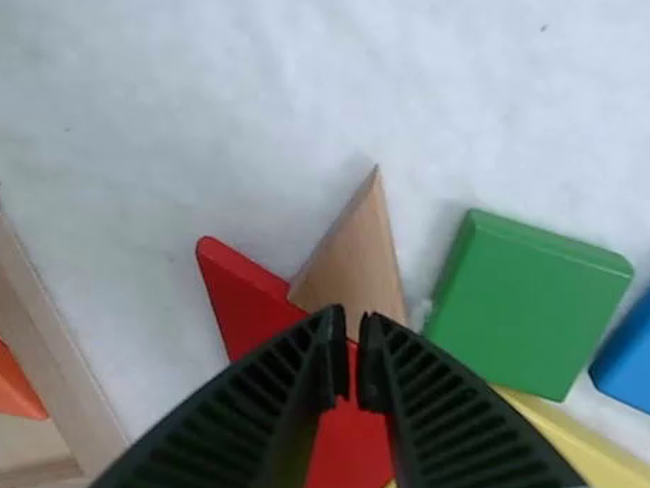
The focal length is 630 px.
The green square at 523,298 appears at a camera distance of 12.9 centimetres.
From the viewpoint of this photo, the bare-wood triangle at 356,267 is 13.4 centimetres away.
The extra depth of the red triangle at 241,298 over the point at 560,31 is 2.4 centimetres.
